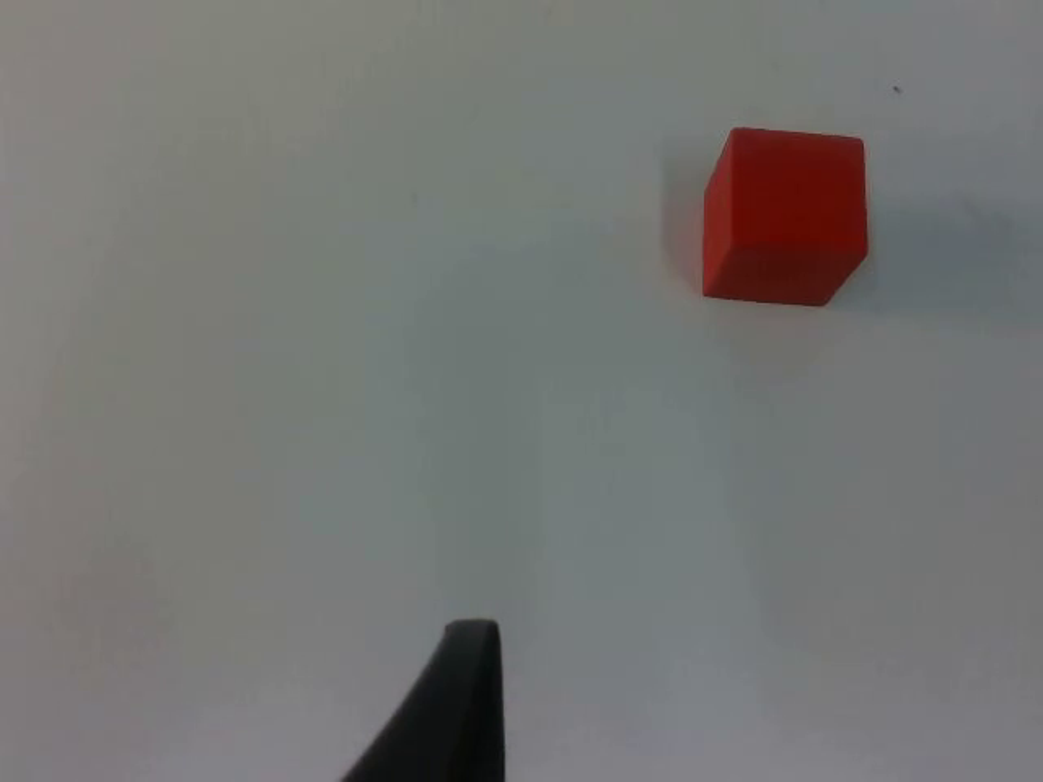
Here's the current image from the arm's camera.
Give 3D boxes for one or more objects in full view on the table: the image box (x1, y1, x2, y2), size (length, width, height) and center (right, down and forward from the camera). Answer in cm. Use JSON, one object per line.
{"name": "red cube", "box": [702, 129, 869, 305], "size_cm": [5.0, 4.8, 4.9], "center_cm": [9.5, -6.2, 37.9]}

